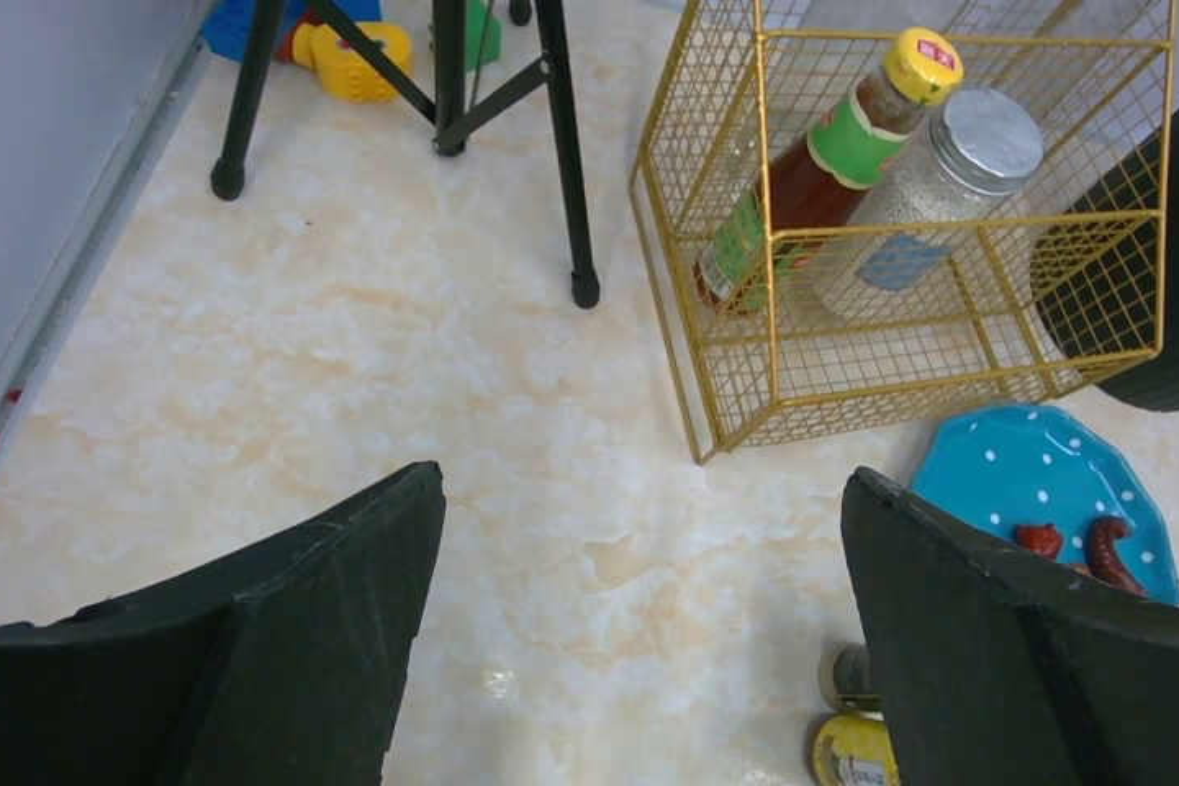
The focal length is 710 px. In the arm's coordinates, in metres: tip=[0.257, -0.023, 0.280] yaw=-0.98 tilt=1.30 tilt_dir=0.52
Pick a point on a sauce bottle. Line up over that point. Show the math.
Sauce bottle: at (824, 172)
Where the gripper would land: (525, 625)
Error right in the image ≈ 0.114 m
Error up in the image ≈ 0.187 m
Image right, in the arm's axes = (cos(yaw), sin(yaw)) = (cos(-0.98), sin(-0.98)) = (0.557, -0.830)
Image up, in the arm's axes = (-sin(yaw), cos(yaw)) = (0.830, 0.557)
Move = error right × image right + error up × image up = 0.114 × (0.557, -0.830) + 0.187 × (0.830, 0.557) = (0.219, 0.010) m
Target = tip + move = (0.257, -0.023) + (0.219, 0.010) = (0.476, -0.013) m
Length of the move = √(0.219² + 0.010²) = 0.219 m
Lined up already (within 0.02 m)? 0.219 ≥ 0.02, so no
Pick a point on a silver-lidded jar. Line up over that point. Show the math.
Silver-lidded jar: at (968, 159)
Where the gripper would land: (525, 625)
Error right in the image ≈ 0.181 m
Error up in the image ≈ 0.195 m
Image right, in the arm's axes = (cos(yaw), sin(yaw)) = (cos(-0.98), sin(-0.98)) = (0.557, -0.830)
Image up, in the arm's axes = (-sin(yaw), cos(yaw)) = (0.830, 0.557)
Move = error right × image right + error up × image up = 0.181 × (0.557, -0.830) + 0.195 × (0.830, 0.557) = (0.263, -0.042) m
Target = tip + move = (0.257, -0.023) + (0.263, -0.042) = (0.520, -0.065) m
Length of the move = √(0.263² + (-0.042)²) = 0.266 m
Lined up already (within 0.02 m)? 0.266 ≥ 0.02, so no
